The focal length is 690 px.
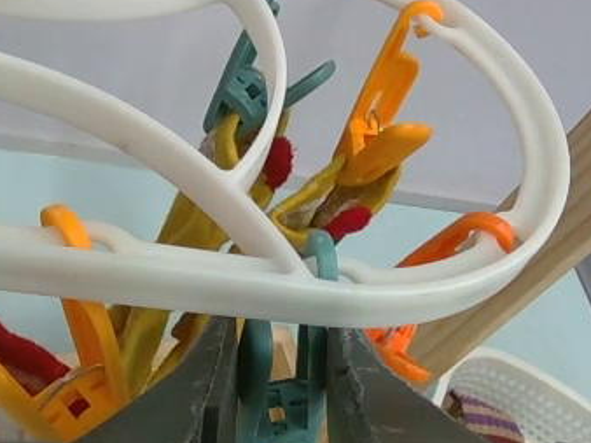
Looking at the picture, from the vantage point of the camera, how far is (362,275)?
12.7 cm

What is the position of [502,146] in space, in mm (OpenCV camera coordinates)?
(263, -95, 872)

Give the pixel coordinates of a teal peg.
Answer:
(287,415)

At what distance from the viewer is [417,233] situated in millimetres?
855

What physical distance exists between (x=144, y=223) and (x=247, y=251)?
594 millimetres

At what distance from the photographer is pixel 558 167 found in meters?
0.160

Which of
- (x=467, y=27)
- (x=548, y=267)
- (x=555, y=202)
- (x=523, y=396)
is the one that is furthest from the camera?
(x=523, y=396)

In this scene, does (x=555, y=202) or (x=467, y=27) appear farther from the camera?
(x=467, y=27)

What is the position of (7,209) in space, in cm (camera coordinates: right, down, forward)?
(-27.3, -1.1, 64.7)

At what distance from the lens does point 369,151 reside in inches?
7.38

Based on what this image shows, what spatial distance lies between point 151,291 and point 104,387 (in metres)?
0.040

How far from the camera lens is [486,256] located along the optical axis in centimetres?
13.9

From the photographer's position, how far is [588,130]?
307mm

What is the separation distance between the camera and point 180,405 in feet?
0.301

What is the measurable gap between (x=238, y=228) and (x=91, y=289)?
0.096ft

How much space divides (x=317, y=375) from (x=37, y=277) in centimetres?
4.7

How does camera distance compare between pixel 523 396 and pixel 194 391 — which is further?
pixel 523 396

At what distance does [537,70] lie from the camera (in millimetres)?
773
